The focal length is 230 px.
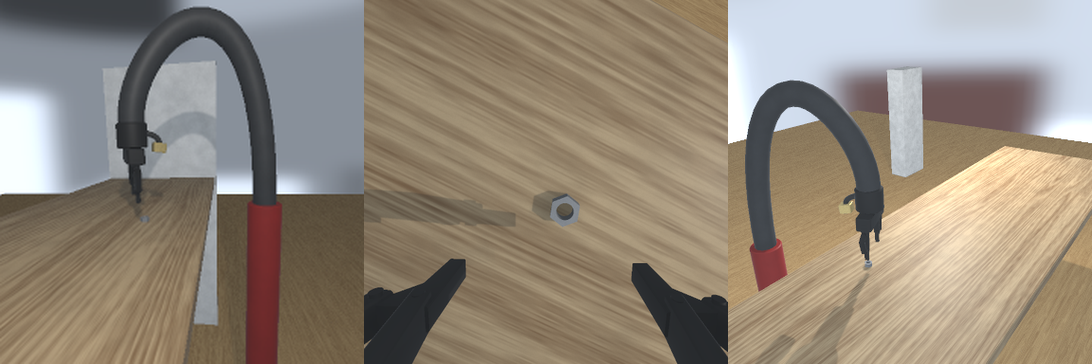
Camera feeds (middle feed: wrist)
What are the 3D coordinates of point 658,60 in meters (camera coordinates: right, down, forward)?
(0.076, -0.082, 0.149)

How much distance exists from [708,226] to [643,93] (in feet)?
0.356

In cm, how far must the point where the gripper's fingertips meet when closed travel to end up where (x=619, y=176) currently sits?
8.5

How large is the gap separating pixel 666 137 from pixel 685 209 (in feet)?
0.181

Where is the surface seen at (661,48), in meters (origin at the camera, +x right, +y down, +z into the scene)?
(0.077, -0.089, 0.148)

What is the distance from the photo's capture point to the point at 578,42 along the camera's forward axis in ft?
0.490

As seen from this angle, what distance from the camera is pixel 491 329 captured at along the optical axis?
182 mm

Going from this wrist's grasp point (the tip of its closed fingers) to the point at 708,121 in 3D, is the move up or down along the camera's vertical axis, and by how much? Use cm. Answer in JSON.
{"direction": "up", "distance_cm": 8.6}

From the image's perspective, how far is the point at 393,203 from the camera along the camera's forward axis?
0.559 ft

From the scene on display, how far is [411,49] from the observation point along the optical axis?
155 mm

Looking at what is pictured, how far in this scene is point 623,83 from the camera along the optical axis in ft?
0.498

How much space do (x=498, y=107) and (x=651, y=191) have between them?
0.125 metres

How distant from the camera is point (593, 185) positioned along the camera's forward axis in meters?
0.162

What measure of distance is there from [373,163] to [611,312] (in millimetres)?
211

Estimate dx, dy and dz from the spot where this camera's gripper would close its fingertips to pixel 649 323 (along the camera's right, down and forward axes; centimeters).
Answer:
(8.1, 6.8, 6.3)

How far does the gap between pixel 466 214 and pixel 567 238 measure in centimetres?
7.8

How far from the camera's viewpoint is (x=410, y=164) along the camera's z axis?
166 millimetres

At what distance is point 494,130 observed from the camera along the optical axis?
0.524ft

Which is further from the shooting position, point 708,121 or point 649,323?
point 649,323

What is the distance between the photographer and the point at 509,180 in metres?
0.164

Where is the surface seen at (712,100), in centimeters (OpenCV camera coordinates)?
(11.4, -5.6, 15.1)

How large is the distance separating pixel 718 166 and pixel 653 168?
0.046 m
